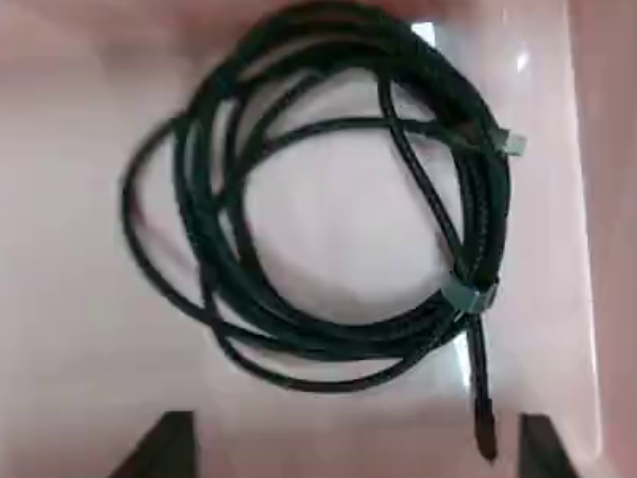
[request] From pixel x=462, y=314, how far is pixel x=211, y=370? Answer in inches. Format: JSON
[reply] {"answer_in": 4.7}
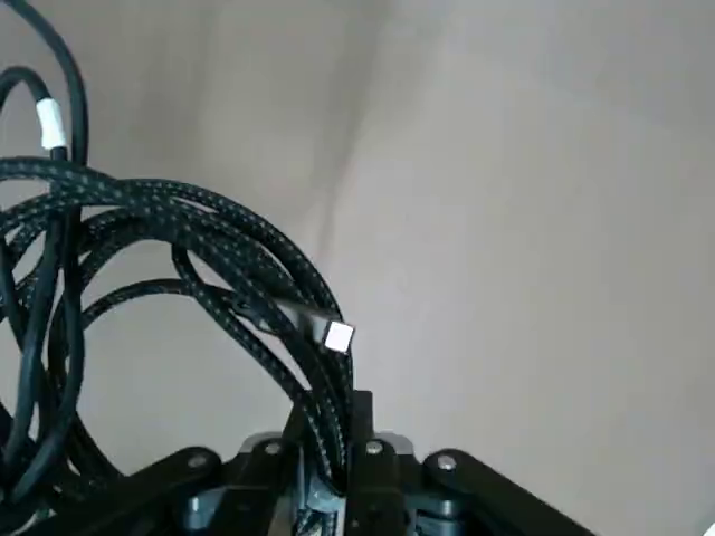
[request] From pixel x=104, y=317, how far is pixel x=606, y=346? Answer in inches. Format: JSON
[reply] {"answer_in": 16.8}
